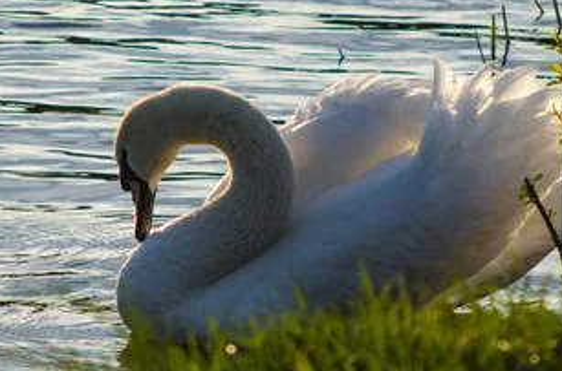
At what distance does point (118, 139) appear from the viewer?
14.7 meters

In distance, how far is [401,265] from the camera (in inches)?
544

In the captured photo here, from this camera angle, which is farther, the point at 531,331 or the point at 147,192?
the point at 147,192

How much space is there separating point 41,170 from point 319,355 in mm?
9451

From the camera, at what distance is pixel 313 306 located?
13651 mm

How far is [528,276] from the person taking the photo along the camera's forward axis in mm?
14527

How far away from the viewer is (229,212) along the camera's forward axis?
14608 millimetres

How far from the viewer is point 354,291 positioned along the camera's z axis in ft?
45.2

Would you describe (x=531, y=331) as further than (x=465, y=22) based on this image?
No

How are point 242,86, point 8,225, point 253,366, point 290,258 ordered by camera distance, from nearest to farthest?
point 253,366 < point 290,258 < point 8,225 < point 242,86

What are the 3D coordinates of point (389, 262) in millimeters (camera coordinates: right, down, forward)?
(401, 286, 13771)

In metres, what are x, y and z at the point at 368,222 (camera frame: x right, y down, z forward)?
(0.33, 0.14, 13.81)

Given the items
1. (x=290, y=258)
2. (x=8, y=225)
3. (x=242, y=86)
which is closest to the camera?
(x=290, y=258)

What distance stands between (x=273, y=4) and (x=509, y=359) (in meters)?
15.8

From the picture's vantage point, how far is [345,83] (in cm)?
1539

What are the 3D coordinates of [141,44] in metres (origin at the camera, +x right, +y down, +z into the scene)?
(-0.86, -0.87, 22.98)

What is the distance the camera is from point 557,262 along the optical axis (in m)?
16.7

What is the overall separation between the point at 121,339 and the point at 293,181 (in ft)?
3.02

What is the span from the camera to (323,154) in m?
15.1

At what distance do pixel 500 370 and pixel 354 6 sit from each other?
52.1 ft

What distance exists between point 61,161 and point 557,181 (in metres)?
5.05

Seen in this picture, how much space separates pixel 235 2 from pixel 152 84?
147 inches

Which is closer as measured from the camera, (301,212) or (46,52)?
(301,212)
